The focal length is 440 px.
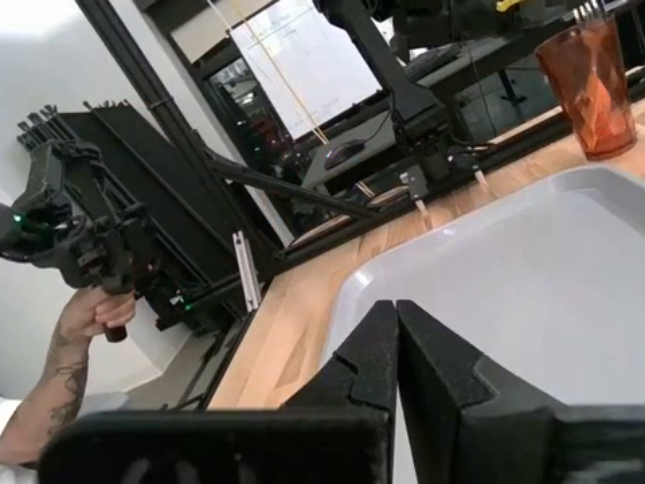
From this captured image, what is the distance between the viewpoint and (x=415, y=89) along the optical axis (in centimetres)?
67.1

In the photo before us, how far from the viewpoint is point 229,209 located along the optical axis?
2.592 feet

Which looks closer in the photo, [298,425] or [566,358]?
[298,425]

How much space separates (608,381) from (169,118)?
0.697 meters

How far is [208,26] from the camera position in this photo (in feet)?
11.301

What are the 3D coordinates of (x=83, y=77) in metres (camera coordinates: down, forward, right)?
(-1.064, 2.928, -1.534)

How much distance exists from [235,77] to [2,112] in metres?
1.606

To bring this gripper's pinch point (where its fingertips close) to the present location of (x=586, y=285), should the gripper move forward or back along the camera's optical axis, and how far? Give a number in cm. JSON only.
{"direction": "forward", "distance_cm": 24.4}

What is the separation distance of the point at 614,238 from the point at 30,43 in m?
3.321

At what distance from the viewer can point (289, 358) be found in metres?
0.527

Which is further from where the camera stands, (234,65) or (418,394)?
(234,65)

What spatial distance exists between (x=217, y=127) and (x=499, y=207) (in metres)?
3.480

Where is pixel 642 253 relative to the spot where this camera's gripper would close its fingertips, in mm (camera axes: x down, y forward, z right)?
(-9, 239, 253)

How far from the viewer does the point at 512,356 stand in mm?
330

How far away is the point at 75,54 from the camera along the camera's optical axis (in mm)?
2928

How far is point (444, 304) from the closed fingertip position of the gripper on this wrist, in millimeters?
356

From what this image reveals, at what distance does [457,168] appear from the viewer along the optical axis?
0.718 metres

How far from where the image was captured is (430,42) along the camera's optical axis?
0.481m

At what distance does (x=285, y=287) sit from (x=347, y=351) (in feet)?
2.248

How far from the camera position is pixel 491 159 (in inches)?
28.06

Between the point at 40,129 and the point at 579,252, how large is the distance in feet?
9.591

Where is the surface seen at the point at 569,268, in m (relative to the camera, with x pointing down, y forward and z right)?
(0.024, 0.383, 0.227)

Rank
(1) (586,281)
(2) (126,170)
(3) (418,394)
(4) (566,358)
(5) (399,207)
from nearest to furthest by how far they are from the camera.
(3) (418,394), (4) (566,358), (1) (586,281), (5) (399,207), (2) (126,170)

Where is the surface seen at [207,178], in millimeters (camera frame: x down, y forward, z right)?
(-110, 770, -196)

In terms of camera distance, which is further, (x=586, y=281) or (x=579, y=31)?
(x=579, y=31)

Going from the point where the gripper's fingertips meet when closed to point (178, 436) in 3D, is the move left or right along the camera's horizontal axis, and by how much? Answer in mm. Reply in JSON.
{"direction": "left", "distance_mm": 31}

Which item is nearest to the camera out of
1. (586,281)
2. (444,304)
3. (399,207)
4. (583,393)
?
(583,393)
